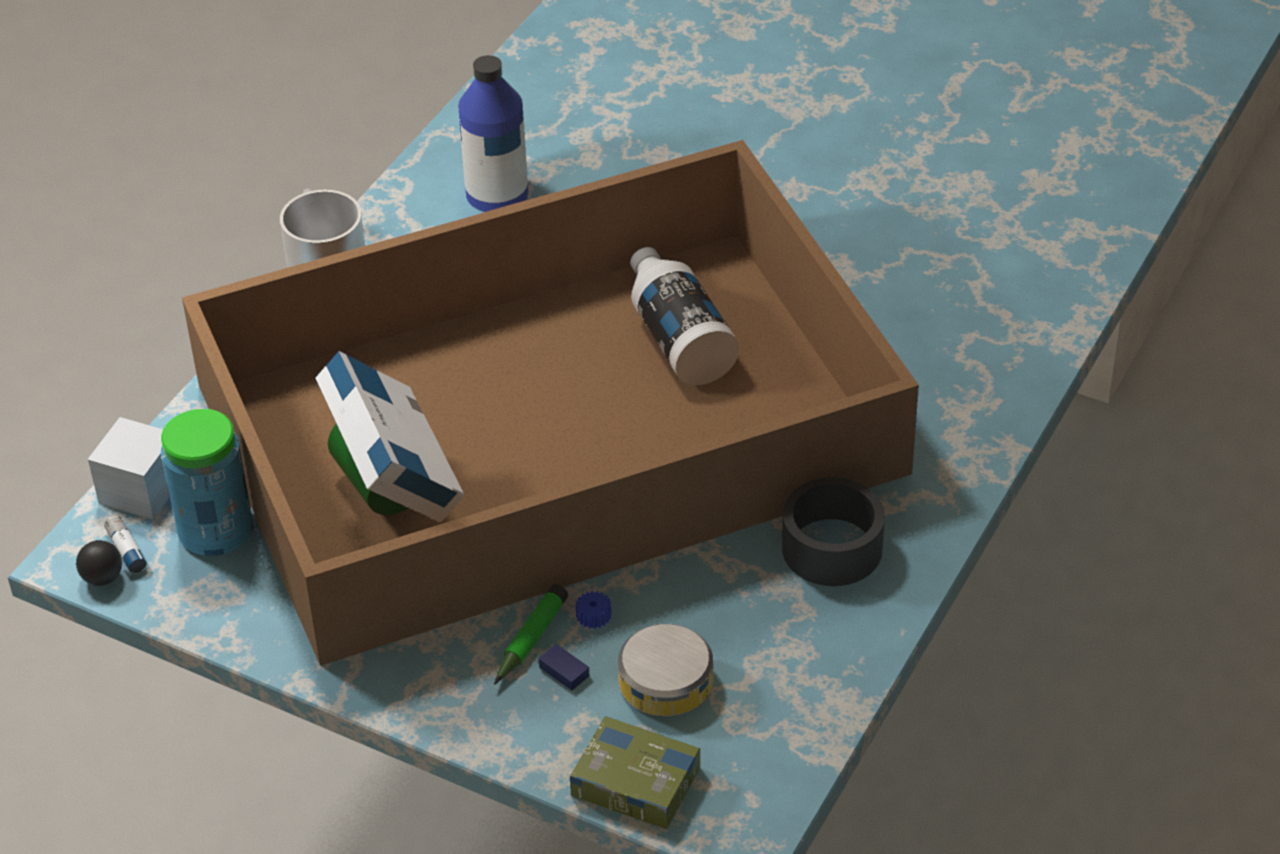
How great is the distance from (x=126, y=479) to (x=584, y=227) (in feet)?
1.772

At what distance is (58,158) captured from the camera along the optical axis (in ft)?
13.056

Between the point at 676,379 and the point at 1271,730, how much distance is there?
0.976m

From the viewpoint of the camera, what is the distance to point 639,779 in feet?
7.411

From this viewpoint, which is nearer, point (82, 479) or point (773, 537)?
point (773, 537)

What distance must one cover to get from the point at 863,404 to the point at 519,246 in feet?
1.434

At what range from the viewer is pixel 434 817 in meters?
3.093

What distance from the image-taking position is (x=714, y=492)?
2.450 m

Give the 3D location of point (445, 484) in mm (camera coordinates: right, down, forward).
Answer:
(-176, 52, 2380)

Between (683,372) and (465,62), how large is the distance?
1630 mm

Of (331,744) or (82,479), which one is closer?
(331,744)

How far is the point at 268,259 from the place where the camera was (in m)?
3.805

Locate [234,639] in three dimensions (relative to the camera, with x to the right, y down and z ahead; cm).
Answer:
(-37.2, 19.5, 241.7)

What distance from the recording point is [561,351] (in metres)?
2.678

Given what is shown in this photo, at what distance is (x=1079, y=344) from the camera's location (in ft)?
8.772

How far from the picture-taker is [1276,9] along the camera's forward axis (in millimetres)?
3070

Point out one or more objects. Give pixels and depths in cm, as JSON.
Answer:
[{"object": "block", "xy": [564, 667], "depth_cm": 236.9}]

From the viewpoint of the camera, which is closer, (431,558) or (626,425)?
(431,558)
